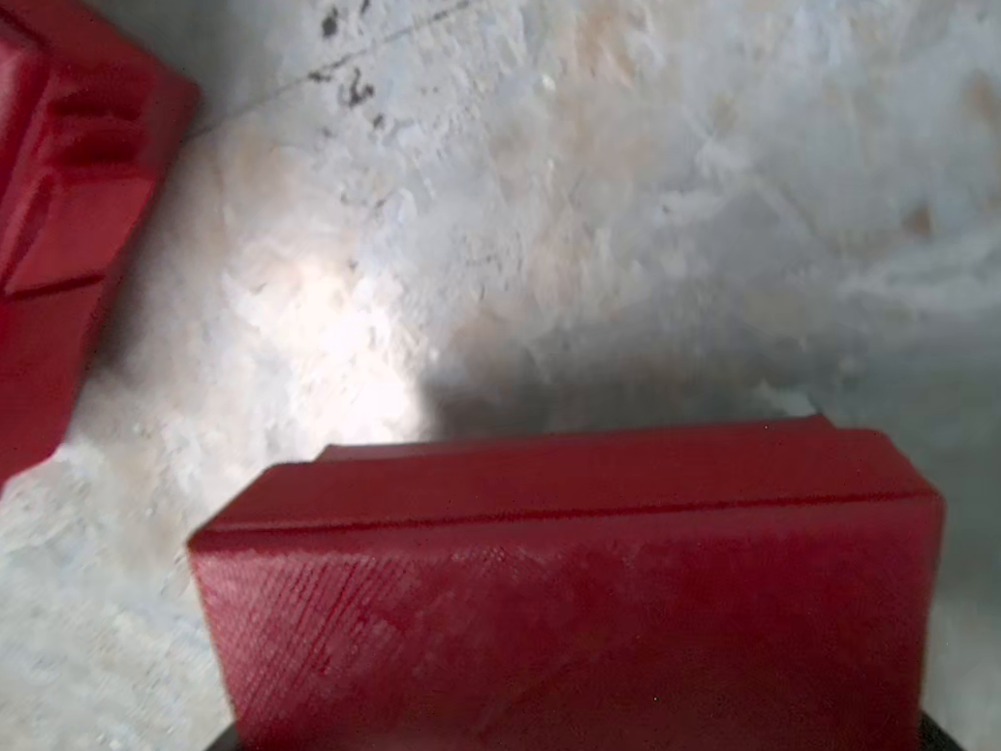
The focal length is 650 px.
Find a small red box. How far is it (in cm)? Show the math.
Pixel: (554, 640)
Opposite edges: (227, 687), (919, 687)
Apparent size = 919 − 227 = 692 px
True size ≈ 8.0 cm
Distance from the camera = focal length × true size ÷ apparent size = 650 × 8.0 ÷ 692 = 7.5 cm
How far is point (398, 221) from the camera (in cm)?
11.1
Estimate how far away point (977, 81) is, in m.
0.093
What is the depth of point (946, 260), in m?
0.099
